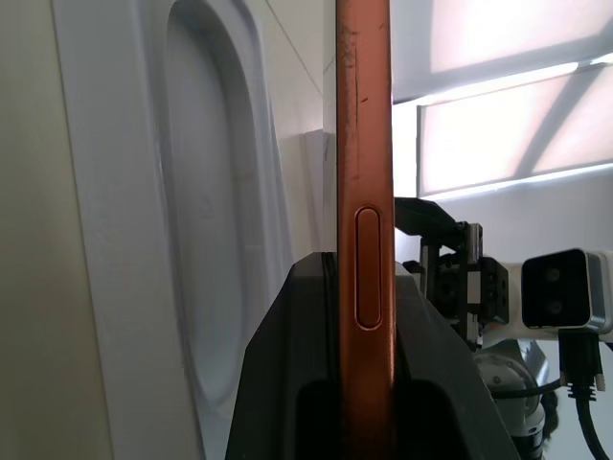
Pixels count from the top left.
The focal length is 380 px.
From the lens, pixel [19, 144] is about 9 centimetres away.
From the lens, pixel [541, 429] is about 29 centimetres away.
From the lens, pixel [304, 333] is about 6 centimetres away.
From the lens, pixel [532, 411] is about 28 centimetres away.
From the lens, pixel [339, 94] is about 6 centimetres away.
